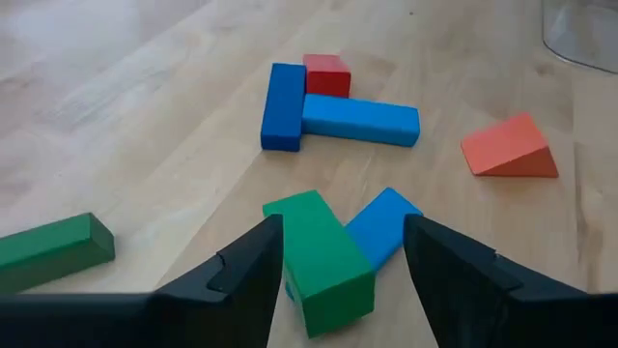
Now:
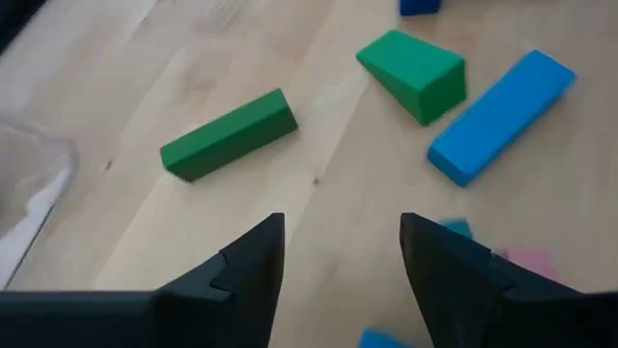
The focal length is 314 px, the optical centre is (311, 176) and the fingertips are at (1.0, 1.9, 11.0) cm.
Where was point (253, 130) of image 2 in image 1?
[34, 262]
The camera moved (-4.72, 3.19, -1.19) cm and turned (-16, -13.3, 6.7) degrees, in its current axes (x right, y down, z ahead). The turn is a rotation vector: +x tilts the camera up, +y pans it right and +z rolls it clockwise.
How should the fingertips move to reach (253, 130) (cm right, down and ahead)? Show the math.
Match in image 1: (34, 262)
Lens distortion: small
Corrected for the turn = (34, 262) rotated by (16, 13.3, -6.7) degrees = (156, 188)
Parallax in x = 156 - 253 = -97 px
Pixels from centre = 156 - 311 = -155 px
Depth = (focal length · move right - pixels from centre · move ahead) / parallax = (314 · (-4.72) - (-155) · (-1.19)) / (-97) = (-1482.08 - 184.45) / (-97) = -1666.53 / (-97) = 17.2 cm
Right of the camera = (x - centre x) · depth / focal length = (253 - 311) · 17.2 / 314 = -3.2 cm
Down from the camera = (y - centre y) · depth / focal length = (130 - 176) · 17.2 / 314 = -2.5 cm
From the fingertips = (right, down, depth) - fingertips = (-3.2, -2.5, 17.2) - (1.0, 1.9, 11.0) = (-4.2, -4.4, 6.2) cm
Between the fingers? no
